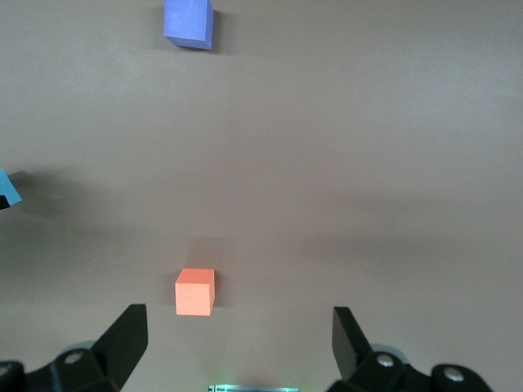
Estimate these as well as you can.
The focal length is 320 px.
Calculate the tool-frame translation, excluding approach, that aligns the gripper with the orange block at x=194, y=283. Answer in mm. 107 mm left, 138 mm down
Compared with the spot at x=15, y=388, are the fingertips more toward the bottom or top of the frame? top
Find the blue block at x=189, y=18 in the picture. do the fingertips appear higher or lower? lower
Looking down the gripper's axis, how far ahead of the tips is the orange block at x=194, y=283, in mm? approximately 382 mm
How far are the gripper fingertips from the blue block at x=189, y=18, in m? approximately 0.439 m
